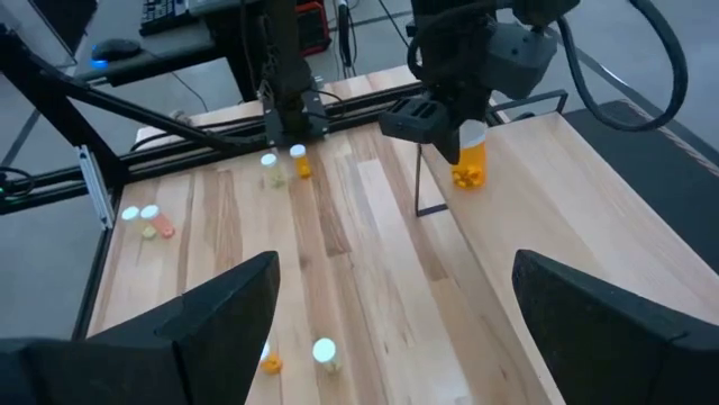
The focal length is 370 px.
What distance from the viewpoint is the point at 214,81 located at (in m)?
1.044

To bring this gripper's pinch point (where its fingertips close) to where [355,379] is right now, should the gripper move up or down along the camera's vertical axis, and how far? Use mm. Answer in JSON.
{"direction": "down", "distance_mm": 197}

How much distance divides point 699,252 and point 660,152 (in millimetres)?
573

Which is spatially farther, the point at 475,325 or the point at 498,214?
the point at 475,325

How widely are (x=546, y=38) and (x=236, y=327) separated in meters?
0.319

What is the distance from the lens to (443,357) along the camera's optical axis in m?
0.451

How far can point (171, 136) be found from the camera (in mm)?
786

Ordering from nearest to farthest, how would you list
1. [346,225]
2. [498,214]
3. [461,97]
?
[461,97], [498,214], [346,225]

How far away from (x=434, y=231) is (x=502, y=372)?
21.9 centimetres

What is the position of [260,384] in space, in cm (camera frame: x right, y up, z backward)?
(-13.1, -22.6, -45.4)

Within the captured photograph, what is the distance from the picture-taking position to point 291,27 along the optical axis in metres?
0.558

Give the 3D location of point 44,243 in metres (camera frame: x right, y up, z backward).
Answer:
(-1.551, -0.190, -1.742)

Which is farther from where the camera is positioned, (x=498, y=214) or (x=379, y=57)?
(x=379, y=57)

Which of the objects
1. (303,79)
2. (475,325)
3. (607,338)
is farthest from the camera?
(303,79)

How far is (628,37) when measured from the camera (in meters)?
2.439

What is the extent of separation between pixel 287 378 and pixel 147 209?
35.1cm

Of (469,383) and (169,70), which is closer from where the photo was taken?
(469,383)

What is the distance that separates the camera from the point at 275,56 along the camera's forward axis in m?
0.588

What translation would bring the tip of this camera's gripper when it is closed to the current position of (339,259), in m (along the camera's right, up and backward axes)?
(-0.047, -0.065, -0.447)

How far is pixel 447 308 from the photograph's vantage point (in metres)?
0.490

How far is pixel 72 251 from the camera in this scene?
169.1 cm

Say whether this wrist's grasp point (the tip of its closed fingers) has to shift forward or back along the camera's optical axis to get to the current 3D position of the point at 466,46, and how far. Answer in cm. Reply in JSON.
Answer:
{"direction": "forward", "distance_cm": 19.3}

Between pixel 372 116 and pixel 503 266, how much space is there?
0.478m

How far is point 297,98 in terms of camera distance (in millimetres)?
684

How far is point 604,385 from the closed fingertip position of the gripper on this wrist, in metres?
0.056

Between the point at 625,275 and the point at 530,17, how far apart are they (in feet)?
0.818

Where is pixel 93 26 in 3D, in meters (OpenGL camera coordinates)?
(-0.776, 0.510, -1.031)
